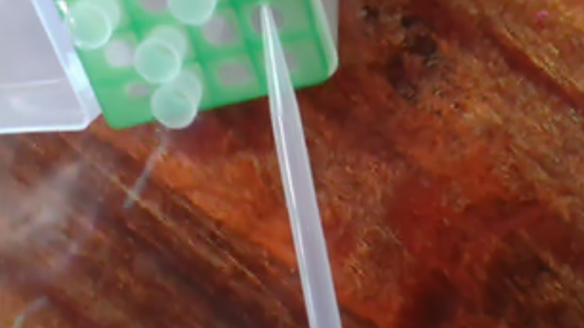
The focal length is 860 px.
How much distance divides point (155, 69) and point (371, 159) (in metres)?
0.201

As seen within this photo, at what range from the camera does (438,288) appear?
49.7 centimetres

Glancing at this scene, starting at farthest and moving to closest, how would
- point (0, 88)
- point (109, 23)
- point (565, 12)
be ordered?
point (565, 12) → point (0, 88) → point (109, 23)

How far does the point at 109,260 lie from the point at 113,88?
22.9 cm

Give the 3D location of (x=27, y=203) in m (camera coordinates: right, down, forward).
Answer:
(-0.149, 0.022, 0.491)

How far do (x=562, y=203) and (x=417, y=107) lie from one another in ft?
0.320

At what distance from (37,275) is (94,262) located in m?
0.037

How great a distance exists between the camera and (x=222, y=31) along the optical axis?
0.931 feet

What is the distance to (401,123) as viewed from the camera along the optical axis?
17.62 inches

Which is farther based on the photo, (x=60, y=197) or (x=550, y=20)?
(x=60, y=197)

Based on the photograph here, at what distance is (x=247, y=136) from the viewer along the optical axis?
0.459m

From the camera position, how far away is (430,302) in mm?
502

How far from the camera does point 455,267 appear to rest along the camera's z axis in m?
0.489

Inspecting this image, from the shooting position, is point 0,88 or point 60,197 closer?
point 0,88

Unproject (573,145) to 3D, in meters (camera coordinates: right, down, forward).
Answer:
(0.146, -0.009, 0.446)

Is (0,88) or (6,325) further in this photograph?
(6,325)

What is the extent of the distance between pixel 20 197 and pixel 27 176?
1.5 cm

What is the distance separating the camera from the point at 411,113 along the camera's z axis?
0.444m

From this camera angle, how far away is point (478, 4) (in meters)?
0.413

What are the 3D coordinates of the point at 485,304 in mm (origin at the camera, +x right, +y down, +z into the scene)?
(112, 81, 500)

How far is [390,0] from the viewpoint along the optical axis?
1.362 feet

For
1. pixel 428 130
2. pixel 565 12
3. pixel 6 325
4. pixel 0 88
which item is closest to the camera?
pixel 0 88

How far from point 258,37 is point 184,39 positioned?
0.025 m
